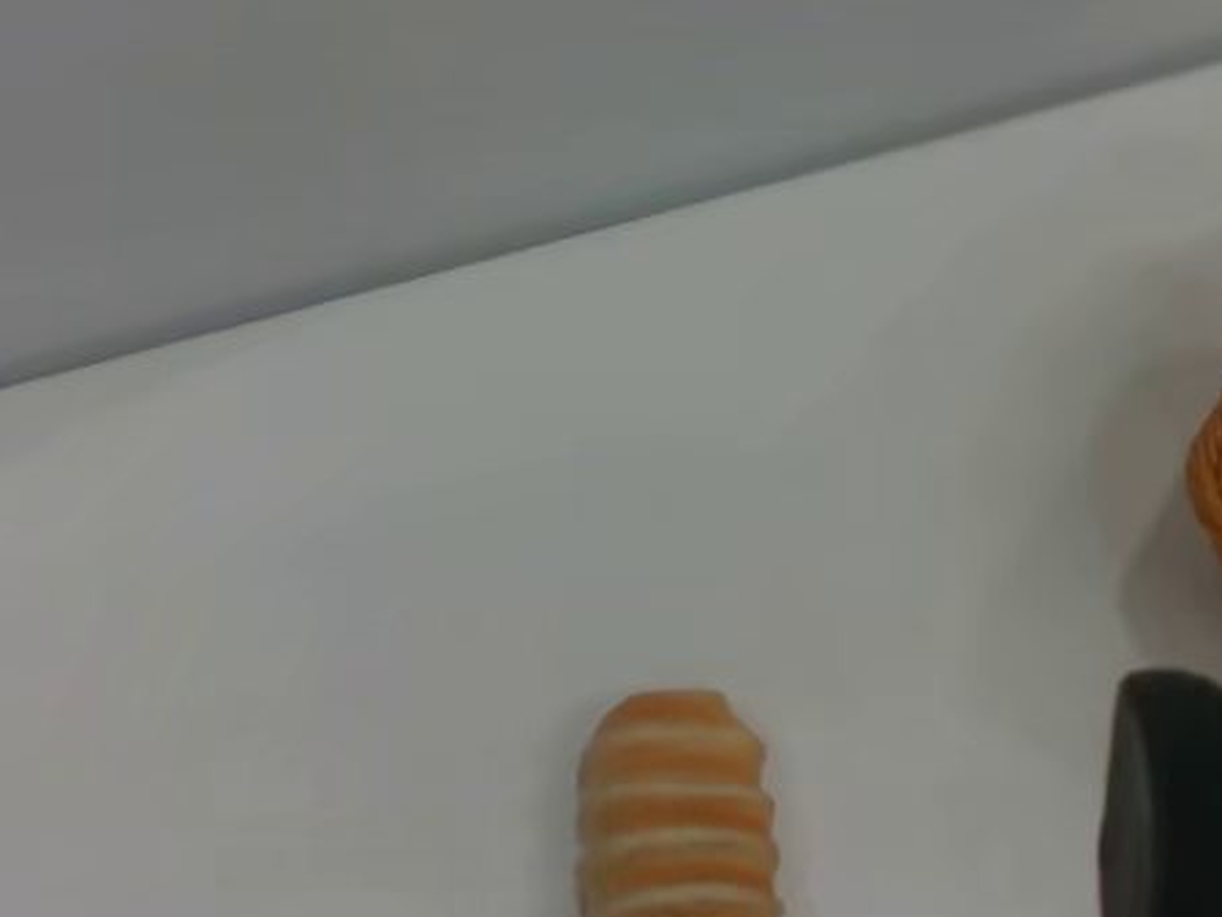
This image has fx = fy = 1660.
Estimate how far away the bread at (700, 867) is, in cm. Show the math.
Physical size ≈ 6.5 cm
Edge pixels: (575, 871), (779, 865)
Apparent size = √((779 − 575)² + (871 − 865)²) = 204 px
Distance = focal length × physical size / apparent size = 1660 × 6.5 / 204 = 52.9 cm
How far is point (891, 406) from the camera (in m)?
0.69
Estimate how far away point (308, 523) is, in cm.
65.2
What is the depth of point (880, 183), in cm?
77.3
